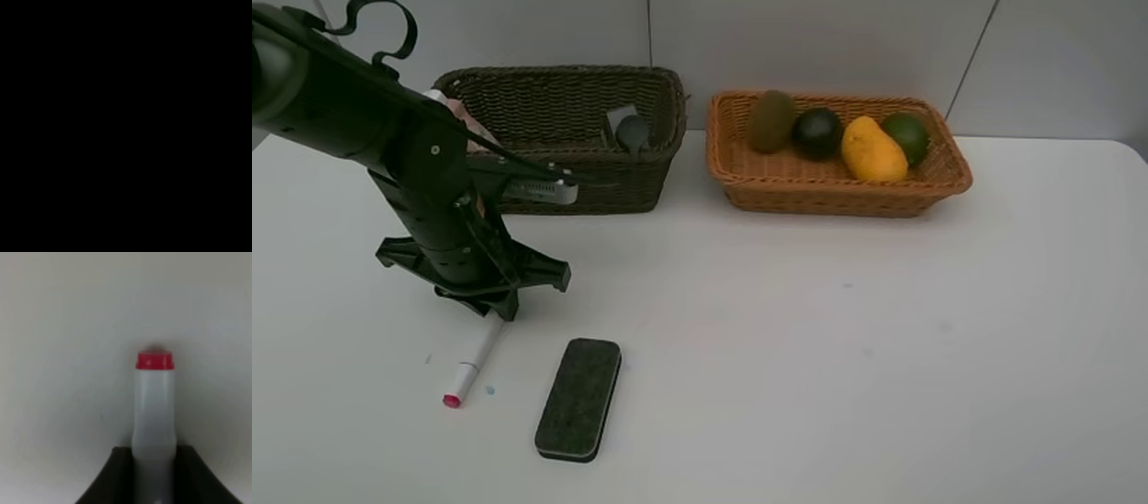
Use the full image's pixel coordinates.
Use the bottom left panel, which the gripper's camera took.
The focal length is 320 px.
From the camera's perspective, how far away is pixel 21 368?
126mm

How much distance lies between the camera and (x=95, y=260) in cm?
11.6

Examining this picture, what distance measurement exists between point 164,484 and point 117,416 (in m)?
0.035

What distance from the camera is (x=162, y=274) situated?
11.5 cm

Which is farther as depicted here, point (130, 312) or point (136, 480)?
point (130, 312)

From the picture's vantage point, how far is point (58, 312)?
0.396 ft

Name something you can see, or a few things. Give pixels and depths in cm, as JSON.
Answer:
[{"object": "marker", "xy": [153, 404], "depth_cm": 10.3}]

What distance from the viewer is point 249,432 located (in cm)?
12.5

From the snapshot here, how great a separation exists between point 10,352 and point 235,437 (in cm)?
9.4

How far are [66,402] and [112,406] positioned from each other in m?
0.018

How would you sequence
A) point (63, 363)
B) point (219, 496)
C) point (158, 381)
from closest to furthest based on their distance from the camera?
point (219, 496), point (158, 381), point (63, 363)

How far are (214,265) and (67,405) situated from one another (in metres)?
0.077

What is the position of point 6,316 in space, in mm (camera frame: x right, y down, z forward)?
(-45, -23, 123)

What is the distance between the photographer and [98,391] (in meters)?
0.126

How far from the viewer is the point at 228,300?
0.115 metres

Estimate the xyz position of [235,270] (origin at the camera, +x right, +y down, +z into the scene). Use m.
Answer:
(0.039, -0.038, 0.113)

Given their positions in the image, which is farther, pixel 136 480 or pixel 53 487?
pixel 53 487

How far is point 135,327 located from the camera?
120 millimetres
